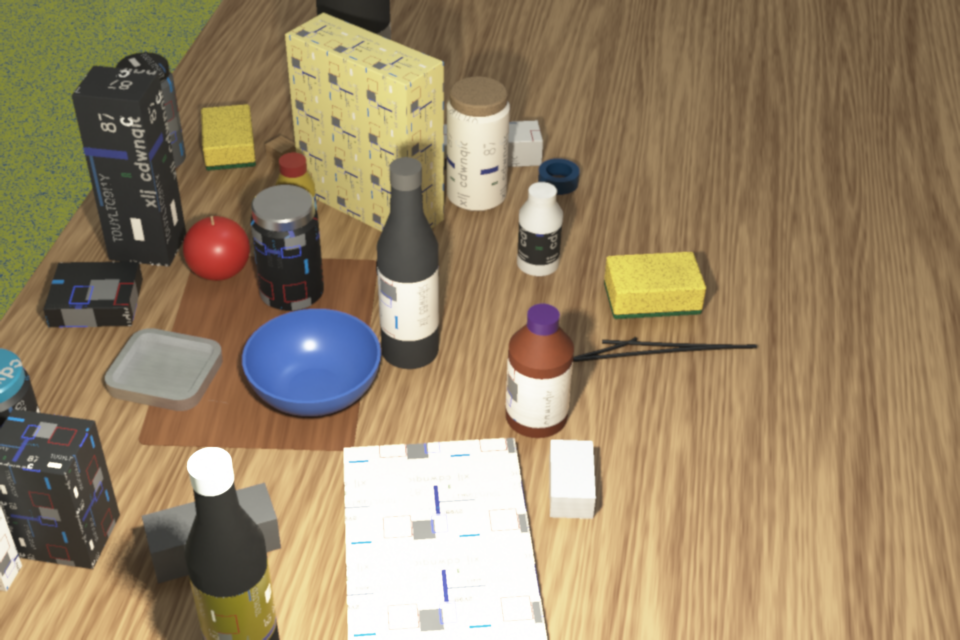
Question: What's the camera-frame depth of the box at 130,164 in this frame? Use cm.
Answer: Close to 132 cm.

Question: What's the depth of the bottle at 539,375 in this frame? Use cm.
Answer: Close to 117 cm.

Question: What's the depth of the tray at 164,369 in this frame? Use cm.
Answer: Close to 128 cm.

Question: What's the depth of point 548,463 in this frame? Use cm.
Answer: Close to 120 cm.

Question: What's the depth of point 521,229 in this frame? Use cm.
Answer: Close to 138 cm.

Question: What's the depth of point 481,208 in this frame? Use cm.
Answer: Close to 149 cm.

